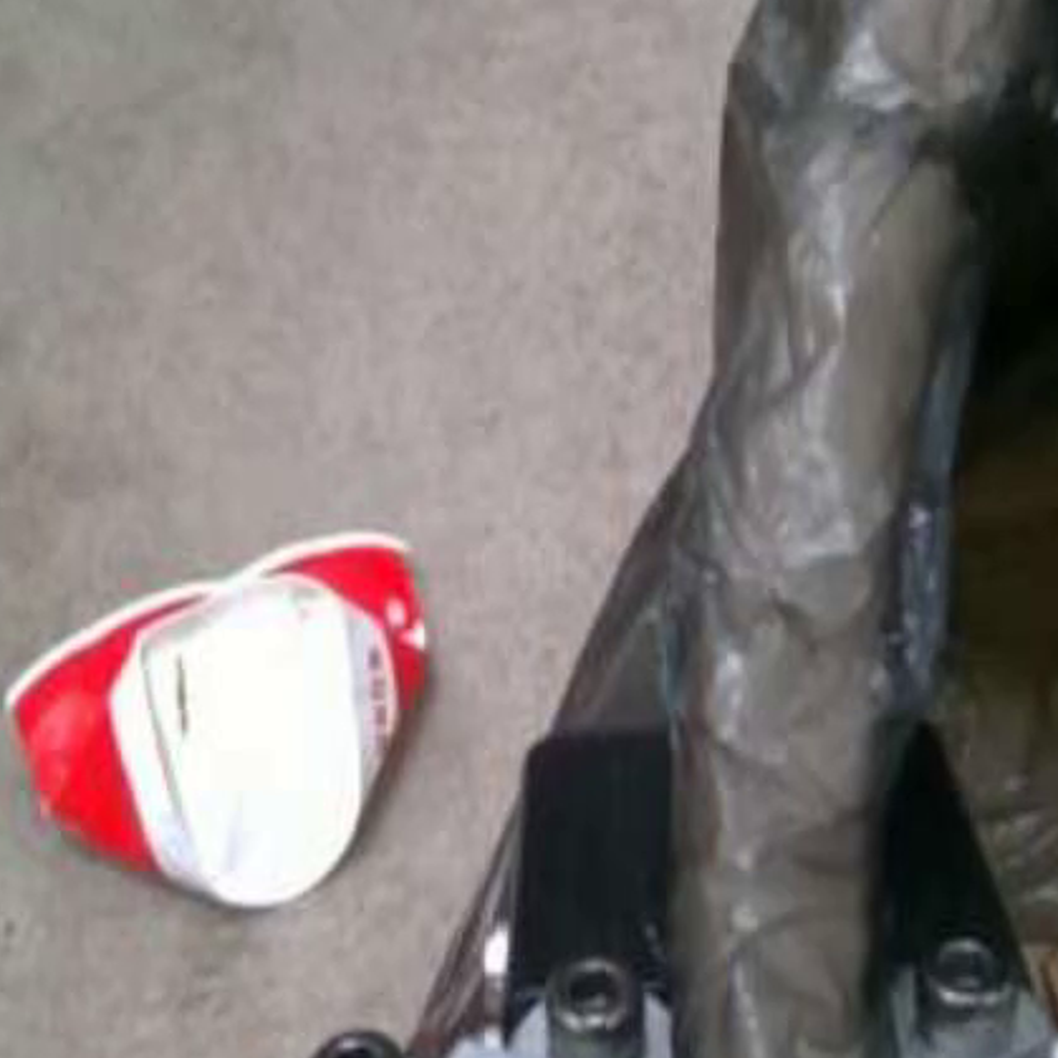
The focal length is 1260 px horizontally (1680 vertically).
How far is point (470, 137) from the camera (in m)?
0.725
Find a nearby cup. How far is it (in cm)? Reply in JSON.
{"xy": [231, 713], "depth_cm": 46.0}
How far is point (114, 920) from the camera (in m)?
0.458
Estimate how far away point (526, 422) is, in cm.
60.0
